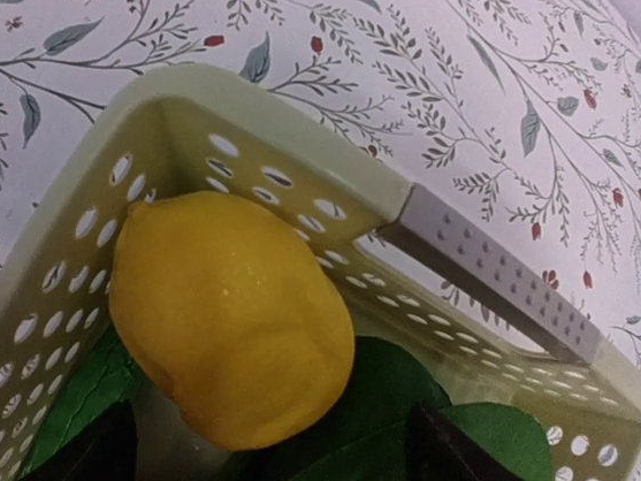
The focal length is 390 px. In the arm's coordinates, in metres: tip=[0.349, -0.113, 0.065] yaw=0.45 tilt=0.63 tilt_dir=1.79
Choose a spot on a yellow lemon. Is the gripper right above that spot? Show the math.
Yellow lemon: pixel (235, 319)
Where the gripper would land: (270, 422)
Gap right in the image ~ -0.010 m
Gap up in the image ~ 0.029 m
Image right, in the arm's axes = (cos(yaw), sin(yaw)) = (cos(0.45), sin(0.45)) = (0.900, 0.435)
Image up, in the arm's axes = (-sin(yaw), cos(yaw)) = (-0.435, 0.900)
Move = gap right * image right + gap up * image up = -0.010 * (0.900, 0.435) + 0.029 * (-0.435, 0.900) = (-0.022, 0.022) m
Goal = tip + move = (0.349, -0.113) + (-0.022, 0.022) = (0.327, -0.091) m
Length of the move = sqrt((-0.022)**2 + 0.022**2) = 0.031 m
Lined up (within 0.02 m)? 0.031 >= 0.02, so no
